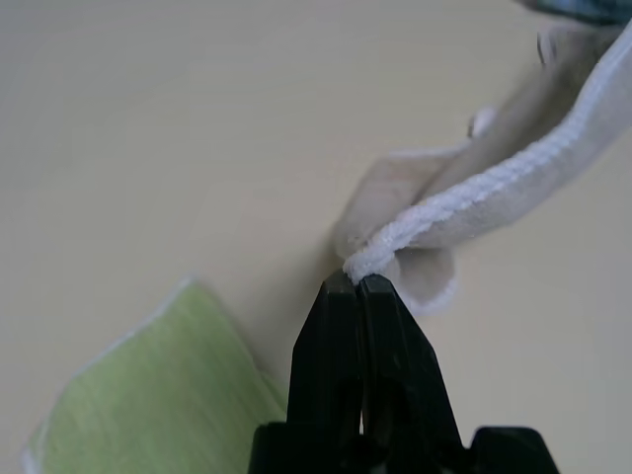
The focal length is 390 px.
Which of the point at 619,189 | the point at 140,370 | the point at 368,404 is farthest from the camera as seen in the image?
the point at 619,189

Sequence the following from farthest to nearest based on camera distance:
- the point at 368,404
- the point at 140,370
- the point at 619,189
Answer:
the point at 619,189
the point at 140,370
the point at 368,404

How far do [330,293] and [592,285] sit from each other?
282 mm

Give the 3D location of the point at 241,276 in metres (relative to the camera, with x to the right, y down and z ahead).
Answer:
(-0.057, 0.028, 0.299)

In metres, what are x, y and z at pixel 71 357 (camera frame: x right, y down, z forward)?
(-0.166, 0.080, 0.262)

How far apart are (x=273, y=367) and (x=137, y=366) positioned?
0.280ft

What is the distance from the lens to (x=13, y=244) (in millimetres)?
320

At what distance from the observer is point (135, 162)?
0.355 meters

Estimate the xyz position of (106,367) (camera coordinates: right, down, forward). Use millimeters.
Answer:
(-126, 77, 233)

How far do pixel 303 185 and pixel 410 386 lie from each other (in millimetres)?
278

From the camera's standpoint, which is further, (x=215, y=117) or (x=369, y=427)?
(x=215, y=117)

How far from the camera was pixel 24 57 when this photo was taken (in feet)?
1.407

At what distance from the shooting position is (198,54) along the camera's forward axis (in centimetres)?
42.0

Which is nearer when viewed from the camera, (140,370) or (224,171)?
(140,370)

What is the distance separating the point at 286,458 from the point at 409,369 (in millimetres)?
29

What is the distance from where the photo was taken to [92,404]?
0.734 feet

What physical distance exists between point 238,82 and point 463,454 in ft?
1.322

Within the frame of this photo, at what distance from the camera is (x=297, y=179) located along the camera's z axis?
339 mm

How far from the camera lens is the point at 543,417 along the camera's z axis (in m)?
0.249

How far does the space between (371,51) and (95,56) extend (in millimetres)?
303

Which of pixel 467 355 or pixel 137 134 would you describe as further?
pixel 137 134

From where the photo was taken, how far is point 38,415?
237mm

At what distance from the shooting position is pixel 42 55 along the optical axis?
0.429m
